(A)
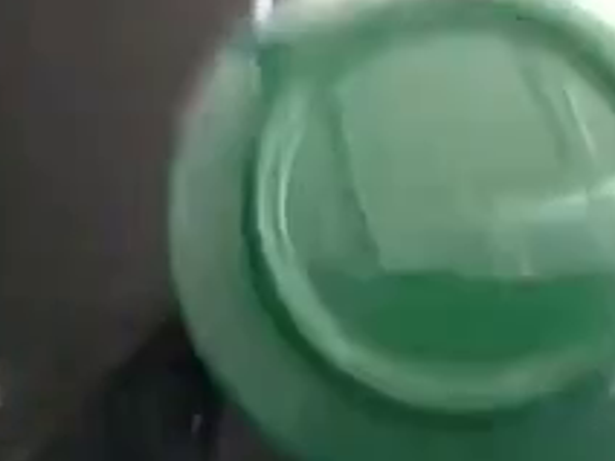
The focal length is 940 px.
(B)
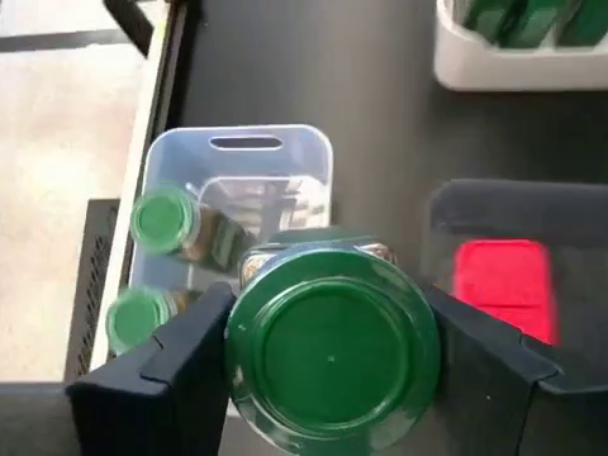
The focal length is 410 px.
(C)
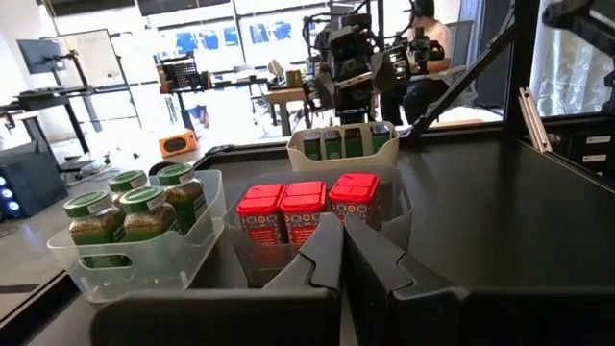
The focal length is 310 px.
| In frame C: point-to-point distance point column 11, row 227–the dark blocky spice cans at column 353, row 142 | 326.1 cm |
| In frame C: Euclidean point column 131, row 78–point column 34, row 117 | 106.1 cm |
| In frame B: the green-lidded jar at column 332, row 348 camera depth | 7.9 cm |
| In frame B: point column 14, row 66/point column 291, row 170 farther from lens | Point column 14, row 66 |
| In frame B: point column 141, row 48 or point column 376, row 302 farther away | Point column 141, row 48 |
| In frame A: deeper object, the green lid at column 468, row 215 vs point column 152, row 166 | Point column 152, row 166 |
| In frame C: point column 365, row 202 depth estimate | 32.6 cm |
